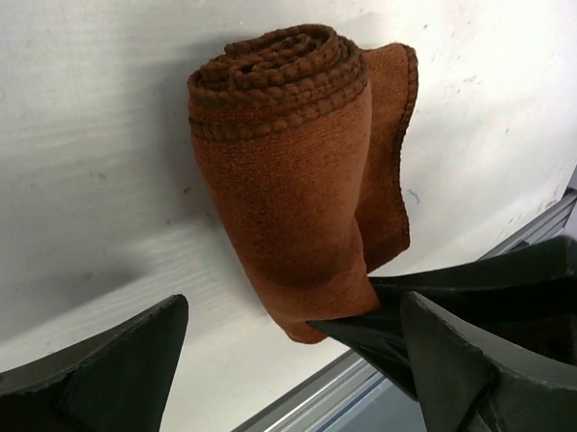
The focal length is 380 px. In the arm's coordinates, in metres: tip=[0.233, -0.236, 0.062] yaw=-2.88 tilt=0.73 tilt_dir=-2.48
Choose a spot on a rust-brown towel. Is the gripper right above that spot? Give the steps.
Rust-brown towel: at (300, 115)
Going straight down, the gripper lands at: (283, 287)
Error right in the image ≈ 0.001 m
Error up in the image ≈ 0.071 m
Image right, in the arm's axes = (cos(yaw), sin(yaw)) = (cos(-2.88), sin(-2.88)) = (-0.966, -0.259)
Image up, in the arm's axes = (-sin(yaw), cos(yaw)) = (0.259, -0.966)
Move = error right × image right + error up × image up = 0.001 × (-0.966, -0.259) + 0.071 × (0.259, -0.966) = (0.017, -0.069) m
Goal = tip + move = (0.233, -0.236) + (0.017, -0.069) = (0.250, -0.305) m
Distance to move = √(0.017² + (-0.069)²) = 0.071 m
Lined up (within 0.02 m)? 0.071 ≥ 0.02, so no
